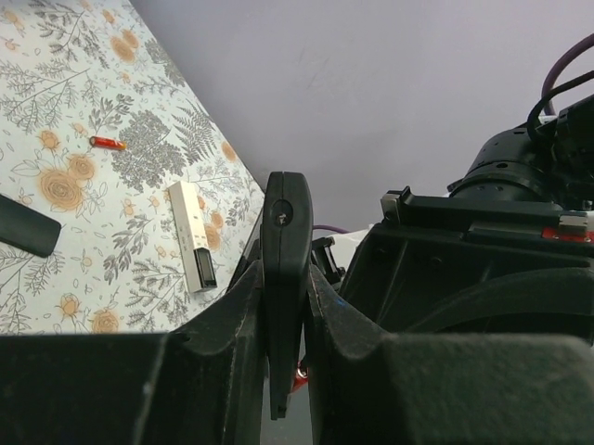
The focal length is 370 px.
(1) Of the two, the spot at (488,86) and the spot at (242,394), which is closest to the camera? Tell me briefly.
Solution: Should be the spot at (242,394).
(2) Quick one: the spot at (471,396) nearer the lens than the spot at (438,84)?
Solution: yes
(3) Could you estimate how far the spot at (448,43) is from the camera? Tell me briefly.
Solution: About 603 mm.
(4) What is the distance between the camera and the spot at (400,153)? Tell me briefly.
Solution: Roughly 722 mm from the viewpoint.
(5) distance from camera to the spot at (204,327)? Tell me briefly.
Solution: Looks like 80 mm.
